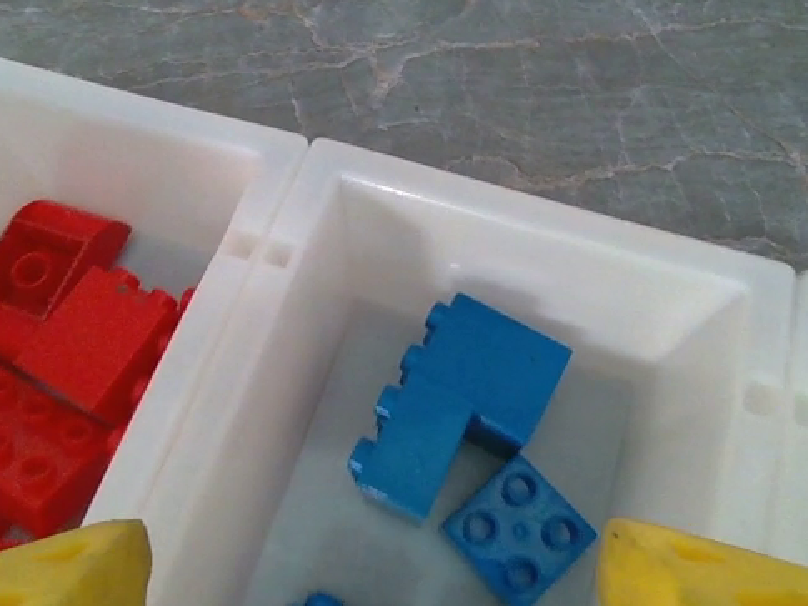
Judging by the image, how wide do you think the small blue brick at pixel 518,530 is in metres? 0.030
